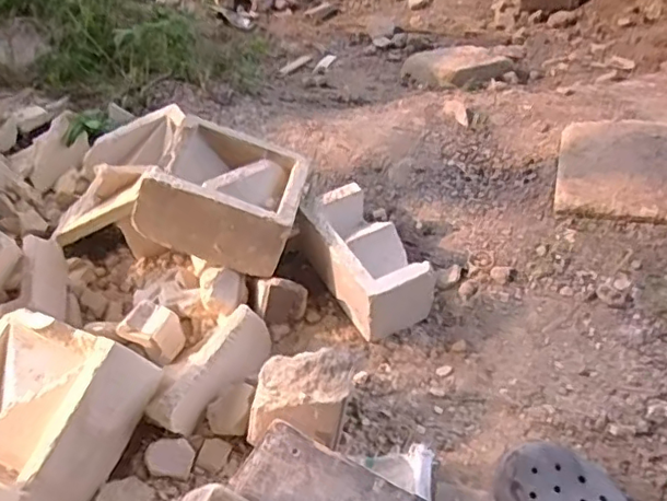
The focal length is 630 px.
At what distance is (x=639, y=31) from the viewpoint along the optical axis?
1.58m

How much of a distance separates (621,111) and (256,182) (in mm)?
674

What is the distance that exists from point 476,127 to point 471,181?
0.519ft

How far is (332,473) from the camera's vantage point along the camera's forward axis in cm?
63.4

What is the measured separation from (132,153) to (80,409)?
0.50 meters

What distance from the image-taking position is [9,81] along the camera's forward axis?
1289 millimetres

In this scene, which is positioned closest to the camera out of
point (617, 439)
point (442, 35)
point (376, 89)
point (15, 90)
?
point (617, 439)

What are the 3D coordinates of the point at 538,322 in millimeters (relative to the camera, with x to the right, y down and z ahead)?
(269, 94, 822)

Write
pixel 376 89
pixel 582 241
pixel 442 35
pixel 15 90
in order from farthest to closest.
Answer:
pixel 442 35, pixel 376 89, pixel 15 90, pixel 582 241

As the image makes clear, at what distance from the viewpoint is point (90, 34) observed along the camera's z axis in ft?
4.38

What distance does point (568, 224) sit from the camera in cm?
90.9

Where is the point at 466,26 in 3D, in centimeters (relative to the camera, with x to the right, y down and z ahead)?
(37.6, -63.4, 177.4)

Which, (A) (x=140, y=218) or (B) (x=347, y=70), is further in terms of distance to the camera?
(B) (x=347, y=70)

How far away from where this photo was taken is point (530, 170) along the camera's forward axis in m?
1.01

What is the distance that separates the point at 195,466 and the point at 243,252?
271 millimetres

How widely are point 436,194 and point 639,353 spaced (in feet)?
1.25

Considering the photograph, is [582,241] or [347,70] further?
[347,70]

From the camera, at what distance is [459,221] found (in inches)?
37.67

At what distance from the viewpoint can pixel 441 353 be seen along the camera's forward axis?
0.82 m

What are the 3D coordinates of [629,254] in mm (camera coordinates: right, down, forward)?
(409, 5, 866)

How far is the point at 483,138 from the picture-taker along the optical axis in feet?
3.66

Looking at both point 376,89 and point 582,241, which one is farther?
point 376,89

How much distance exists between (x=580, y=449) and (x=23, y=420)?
62.1cm
